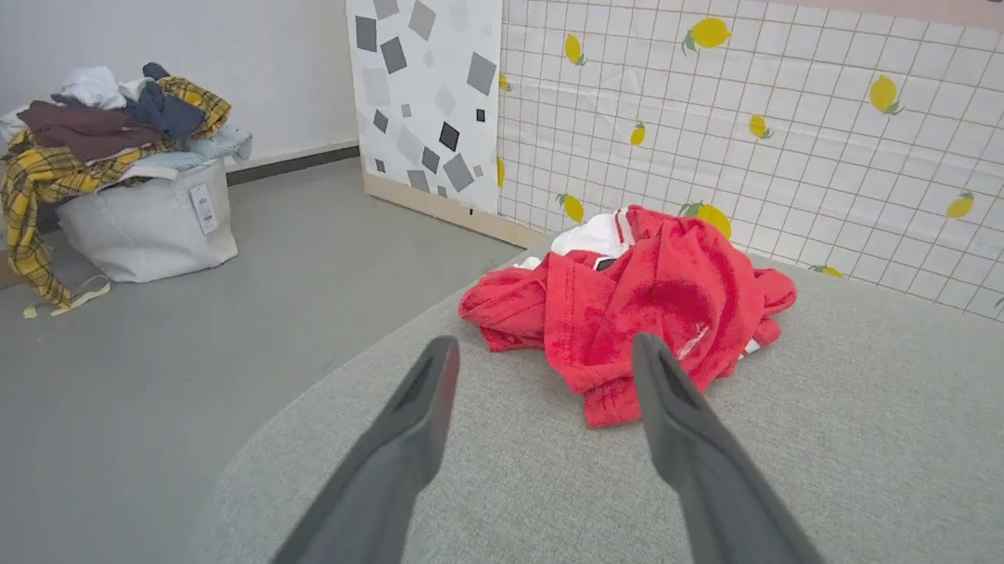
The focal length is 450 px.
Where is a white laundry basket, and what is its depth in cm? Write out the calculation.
Location: (143, 223)
Edges: (139, 184), (164, 277)
Apparent size = √((164 - 139)² + (277 - 184)²) = 96 px
Physical size ≈ 23.7 cm
Distance from the camera = focal length × physical size / apparent size = 450 × 23.7 / 96 = 111.1 cm
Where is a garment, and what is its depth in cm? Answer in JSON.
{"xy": [651, 297], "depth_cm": 28.5}
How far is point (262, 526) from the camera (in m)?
0.219
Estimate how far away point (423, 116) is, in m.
1.300
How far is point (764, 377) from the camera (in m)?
0.305
